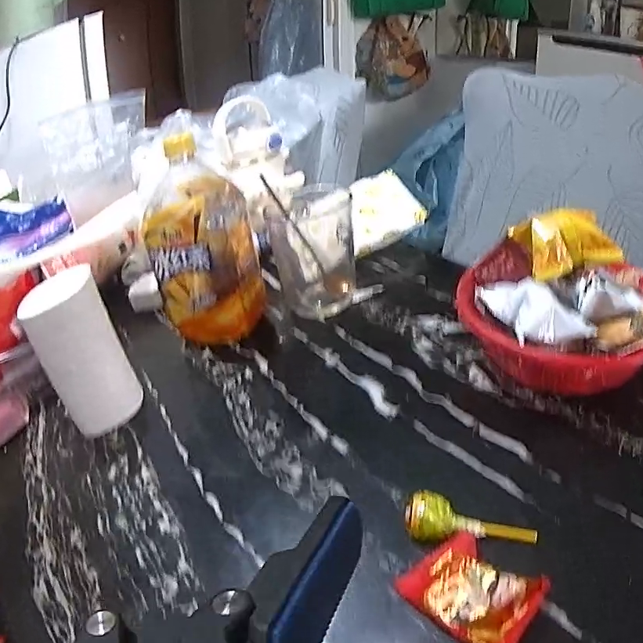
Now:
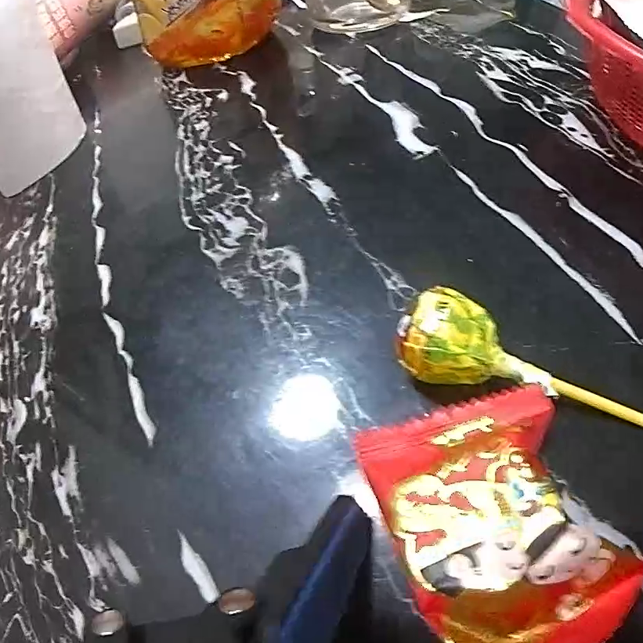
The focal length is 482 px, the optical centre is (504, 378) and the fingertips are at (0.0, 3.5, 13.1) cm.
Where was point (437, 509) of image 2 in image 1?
[445, 594]
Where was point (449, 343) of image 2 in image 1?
[430, 516]
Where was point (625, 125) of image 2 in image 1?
[505, 369]
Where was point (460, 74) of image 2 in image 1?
[401, 349]
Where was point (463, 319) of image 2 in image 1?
[434, 503]
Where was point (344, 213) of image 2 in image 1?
[358, 458]
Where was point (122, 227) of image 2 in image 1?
[213, 470]
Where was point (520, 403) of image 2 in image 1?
[467, 541]
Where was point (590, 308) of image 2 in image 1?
[497, 490]
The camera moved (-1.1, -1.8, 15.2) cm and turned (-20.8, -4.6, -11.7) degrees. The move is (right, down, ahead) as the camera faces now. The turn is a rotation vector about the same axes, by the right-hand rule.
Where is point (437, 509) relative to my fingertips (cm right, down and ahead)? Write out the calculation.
Match in image 1: (445, 594)
Lens distortion: too large to triangulate
Depth ≈ 10.7 cm
Right of the camera = (x - centre x) × depth / focal length = (437 - 504) × 10.7 / 482 = -1.5 cm
Down from the camera = (y - centre y) × depth / focal length = (509 - 378) × 10.7 / 482 = 2.9 cm
From the fingertips = (right, down, depth) - fingertips = (-1.5, 2.9, 10.7) - (0.0, 3.5, 13.1) = (-1.5, -0.6, -2.4) cm
Between the fingers? maybe
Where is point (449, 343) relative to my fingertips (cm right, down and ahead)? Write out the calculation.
Match in image 1: (430, 516)
Lens distortion: too large to triangulate
Depth ≈ 12.2 cm
Right of the camera = (x - centre x) × depth / focal length = (449 - 504) × 12.2 / 482 = -1.4 cm
Down from the camera = (y - centre y) × depth / focal length = (343 - 378) × 12.2 / 482 = -0.9 cm
From the fingertips = (right, down, depth) - fingertips = (-1.4, -0.9, 12.2) - (0.0, 3.5, 13.1) = (-1.4, -4.4, -0.9) cm
Between the fingers? no
